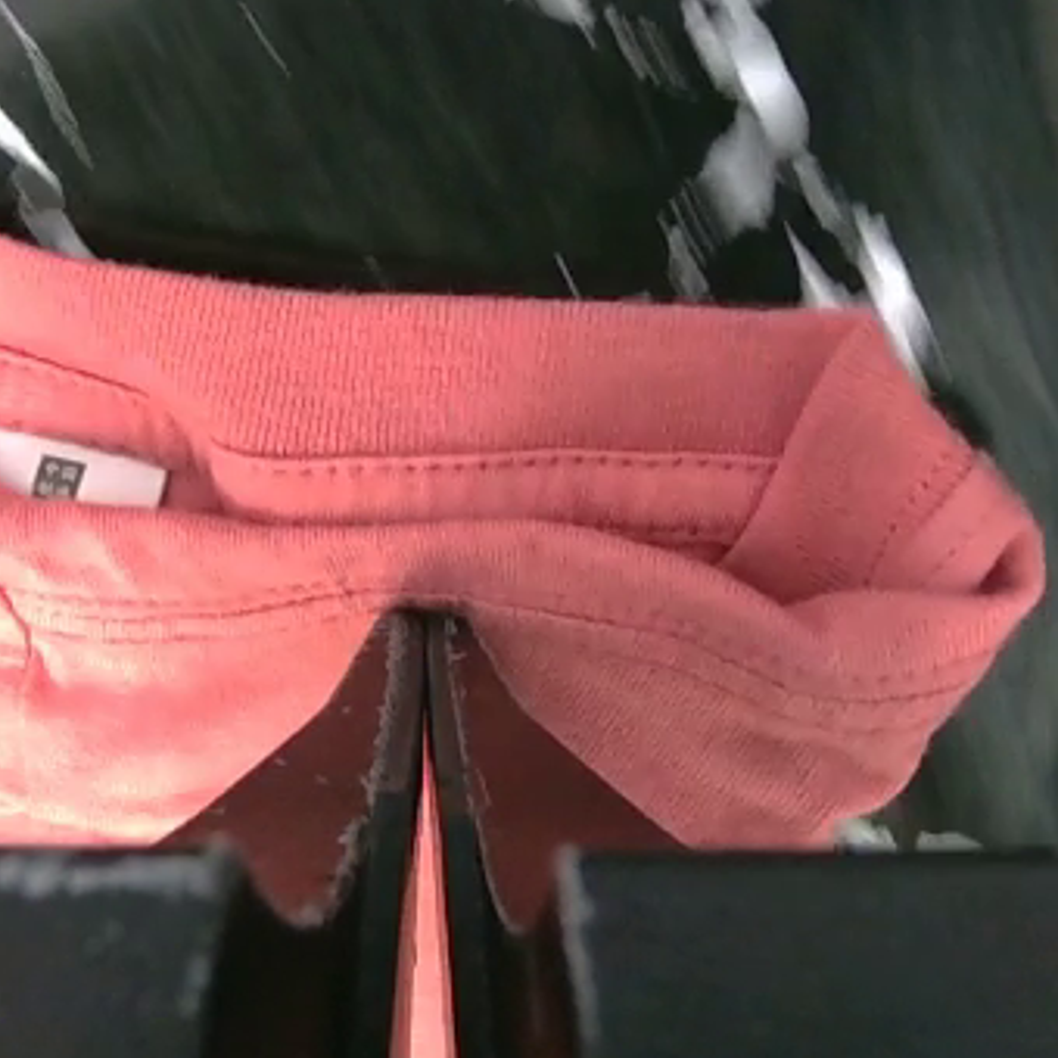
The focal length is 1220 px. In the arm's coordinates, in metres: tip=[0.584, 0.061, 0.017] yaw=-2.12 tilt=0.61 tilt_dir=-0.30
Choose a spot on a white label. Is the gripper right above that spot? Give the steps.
White label: at (38, 468)
Going straight down, the gripper lands at: (427, 628)
Gap right in the picture ≈ -0.045 m
Gap up in the picture ≈ 0.022 m
Picture right, in the arm's axes = (cos(yaw), sin(yaw)) = (cos(-2.12), sin(-2.12)) = (-0.522, -0.853)
Picture up, in the arm's axes = (-sin(yaw), cos(yaw)) = (0.853, -0.522)
Move = gap right × picture right + gap up × picture up = -0.045 × (-0.522, -0.853) + 0.022 × (0.853, -0.522) = (0.042, 0.027) m
Goal = tip + move = (0.584, 0.061) + (0.042, 0.027) = (0.626, 0.088) m
Distance to move = √(0.042² + 0.027²) = 0.050 m
Lined up (within 0.02 m)? 0.050 ≥ 0.02, so no
